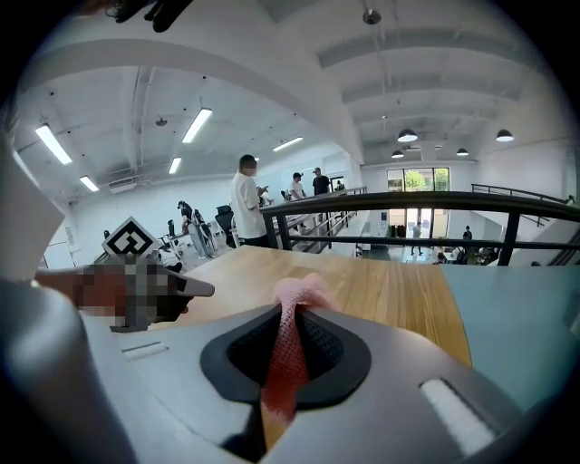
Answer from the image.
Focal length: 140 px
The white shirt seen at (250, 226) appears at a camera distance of 55.2 inches.
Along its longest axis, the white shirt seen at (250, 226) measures 27.9 inches.
